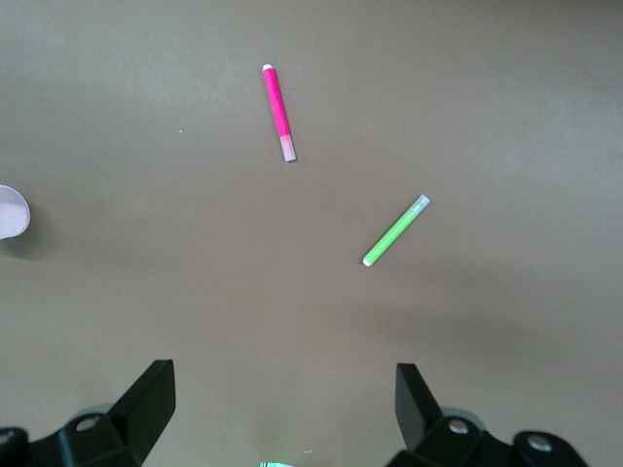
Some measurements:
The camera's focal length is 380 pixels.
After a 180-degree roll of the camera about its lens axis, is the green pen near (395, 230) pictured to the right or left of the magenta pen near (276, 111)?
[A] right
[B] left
B
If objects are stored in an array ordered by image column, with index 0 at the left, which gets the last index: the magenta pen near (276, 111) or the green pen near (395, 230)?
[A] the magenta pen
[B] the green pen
B
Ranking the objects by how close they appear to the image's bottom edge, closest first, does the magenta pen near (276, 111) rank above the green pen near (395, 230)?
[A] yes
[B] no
B
